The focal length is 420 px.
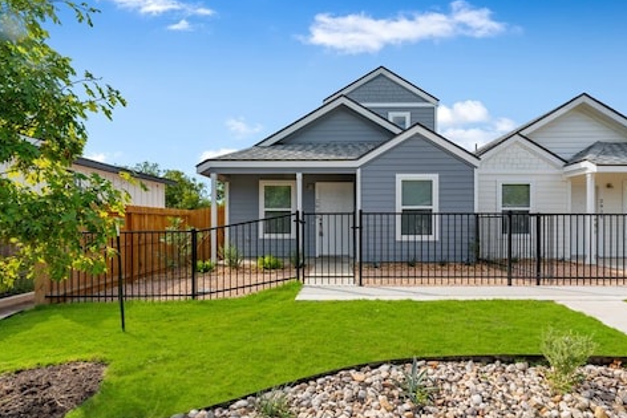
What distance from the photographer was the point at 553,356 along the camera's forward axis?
410 cm

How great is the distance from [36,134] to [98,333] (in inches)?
123

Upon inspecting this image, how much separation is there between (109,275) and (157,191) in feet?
36.5

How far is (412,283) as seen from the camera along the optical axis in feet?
30.0

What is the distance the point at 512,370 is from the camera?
437 cm

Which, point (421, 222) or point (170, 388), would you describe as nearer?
point (170, 388)

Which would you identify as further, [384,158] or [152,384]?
[384,158]

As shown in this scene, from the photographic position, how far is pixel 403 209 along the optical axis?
11811 millimetres

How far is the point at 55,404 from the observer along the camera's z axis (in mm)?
4099

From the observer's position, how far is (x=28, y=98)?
382cm

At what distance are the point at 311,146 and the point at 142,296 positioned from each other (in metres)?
7.98

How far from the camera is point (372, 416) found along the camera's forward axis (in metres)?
3.71

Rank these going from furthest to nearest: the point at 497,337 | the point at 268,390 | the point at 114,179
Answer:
the point at 114,179
the point at 497,337
the point at 268,390

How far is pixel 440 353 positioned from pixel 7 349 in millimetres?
5504

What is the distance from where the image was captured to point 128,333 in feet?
19.6

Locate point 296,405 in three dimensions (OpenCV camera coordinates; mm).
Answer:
(-151, 1863, 3911)

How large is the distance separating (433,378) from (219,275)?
7.63m

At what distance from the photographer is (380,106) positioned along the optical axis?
1796cm

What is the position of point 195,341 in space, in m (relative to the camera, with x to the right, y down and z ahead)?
(-1.53, 1.74, 5.51)

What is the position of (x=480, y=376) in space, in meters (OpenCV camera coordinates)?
(1.78, 1.78, 4.29)

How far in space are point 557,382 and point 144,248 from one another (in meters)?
9.77

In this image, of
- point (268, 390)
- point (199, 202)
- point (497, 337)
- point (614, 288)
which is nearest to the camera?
point (268, 390)
